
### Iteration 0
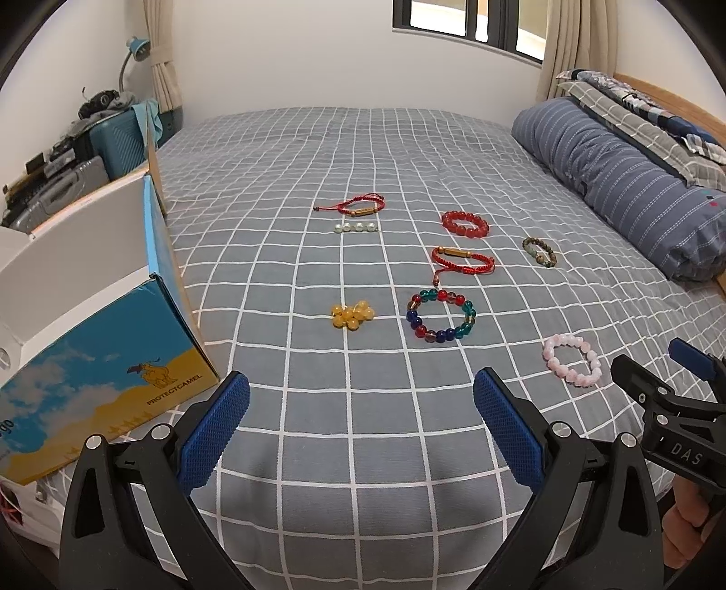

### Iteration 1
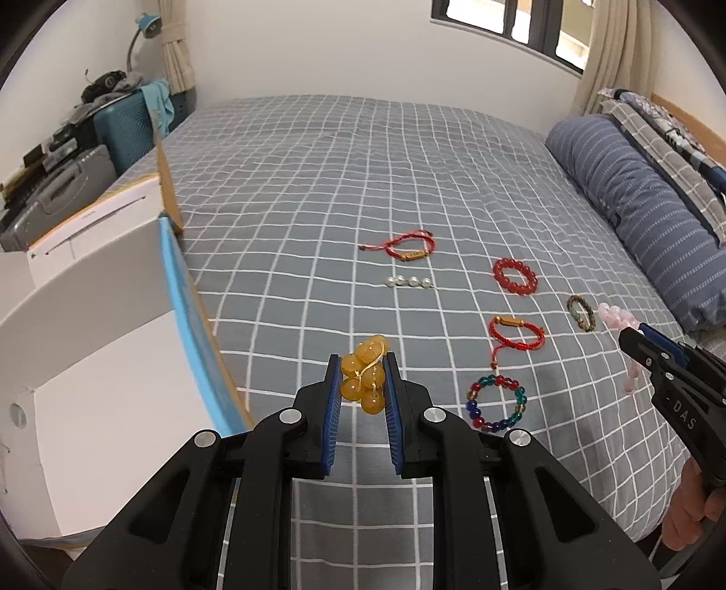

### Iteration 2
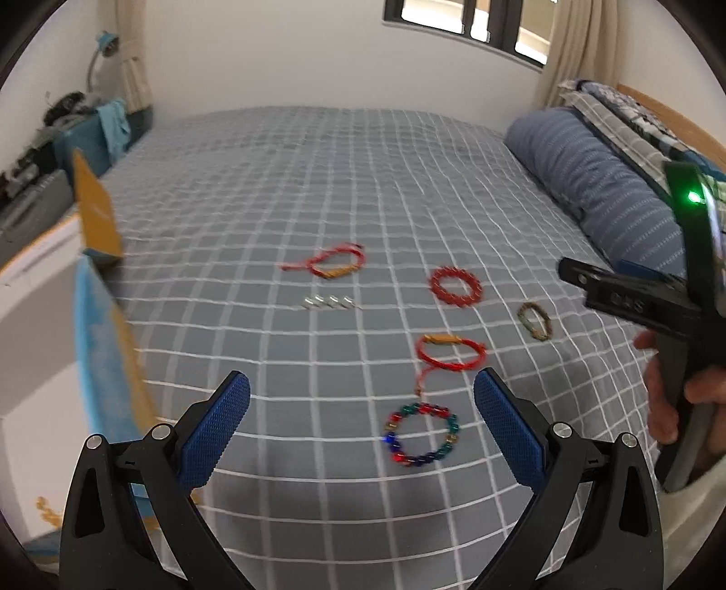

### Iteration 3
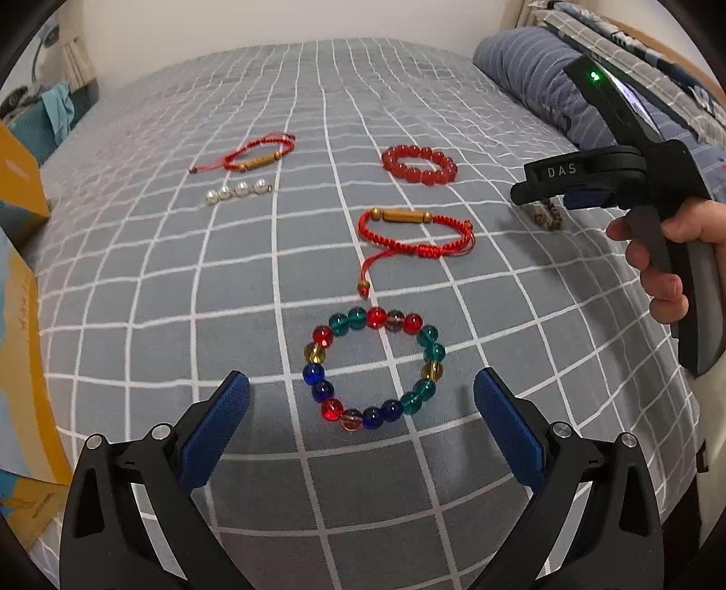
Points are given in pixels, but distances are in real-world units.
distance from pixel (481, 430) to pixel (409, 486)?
approximately 1.7 in

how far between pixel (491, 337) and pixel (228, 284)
approximately 6.0 in

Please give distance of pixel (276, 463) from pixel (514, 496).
approximately 4.5 in

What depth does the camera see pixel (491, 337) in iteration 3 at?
approximately 5.6 in

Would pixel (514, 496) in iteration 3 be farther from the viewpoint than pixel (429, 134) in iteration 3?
no

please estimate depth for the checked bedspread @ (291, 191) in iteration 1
approximately 19.1 in

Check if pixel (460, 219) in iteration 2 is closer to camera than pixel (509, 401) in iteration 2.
no

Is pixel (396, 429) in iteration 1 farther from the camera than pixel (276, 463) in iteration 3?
no

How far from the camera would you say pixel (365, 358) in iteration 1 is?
approximately 4.5 in

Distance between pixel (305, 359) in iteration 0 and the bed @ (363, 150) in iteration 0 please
approximately 25.4 in

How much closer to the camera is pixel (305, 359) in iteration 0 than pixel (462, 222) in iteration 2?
11.1 in

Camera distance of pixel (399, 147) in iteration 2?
approximately 29.3 in

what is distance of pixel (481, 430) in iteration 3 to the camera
approximately 4.5 in

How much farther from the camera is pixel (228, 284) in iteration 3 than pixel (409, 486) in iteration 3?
approximately 1.9 in

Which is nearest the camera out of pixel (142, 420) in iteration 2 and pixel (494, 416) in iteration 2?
pixel (494, 416) in iteration 2

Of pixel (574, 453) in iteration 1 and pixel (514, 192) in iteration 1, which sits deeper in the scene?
pixel (514, 192) in iteration 1

